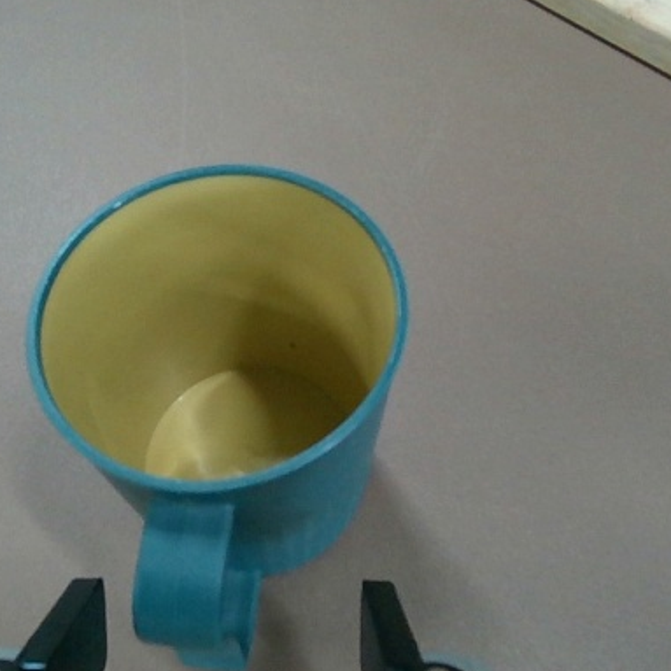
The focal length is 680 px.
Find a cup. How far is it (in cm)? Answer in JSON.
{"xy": [216, 337], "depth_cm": 22.3}
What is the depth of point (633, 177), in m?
0.283
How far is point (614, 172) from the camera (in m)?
0.284
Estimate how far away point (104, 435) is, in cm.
18.7
